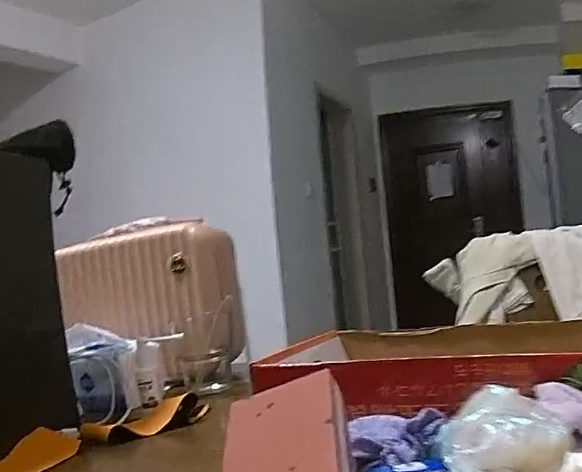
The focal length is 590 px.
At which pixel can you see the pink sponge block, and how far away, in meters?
(286,454), 0.309 meters

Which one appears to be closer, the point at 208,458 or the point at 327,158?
the point at 208,458

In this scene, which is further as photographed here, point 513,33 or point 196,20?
point 513,33

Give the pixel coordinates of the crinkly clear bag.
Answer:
(500,438)

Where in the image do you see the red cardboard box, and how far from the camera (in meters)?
(449,365), 0.437 meters

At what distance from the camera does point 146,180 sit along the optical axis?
347.8 cm

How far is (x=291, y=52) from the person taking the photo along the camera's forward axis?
3.597 m

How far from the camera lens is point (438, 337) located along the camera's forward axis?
2.172 feet

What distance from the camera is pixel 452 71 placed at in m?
4.949

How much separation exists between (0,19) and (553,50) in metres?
4.151

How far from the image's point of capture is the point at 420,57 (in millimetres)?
4916

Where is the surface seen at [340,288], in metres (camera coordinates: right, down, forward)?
(0.355, 0.373, 4.221)

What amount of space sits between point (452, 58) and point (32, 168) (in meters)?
4.843

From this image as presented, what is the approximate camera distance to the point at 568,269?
1.269 meters

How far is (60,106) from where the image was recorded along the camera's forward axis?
378.3cm

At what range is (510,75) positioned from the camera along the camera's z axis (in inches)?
186.90

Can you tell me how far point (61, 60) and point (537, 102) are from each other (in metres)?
3.683

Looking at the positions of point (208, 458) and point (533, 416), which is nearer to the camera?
point (533, 416)

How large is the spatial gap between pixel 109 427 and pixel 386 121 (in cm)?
486.8

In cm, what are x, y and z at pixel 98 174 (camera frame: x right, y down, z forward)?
(-122.0, -43.5, 362.6)
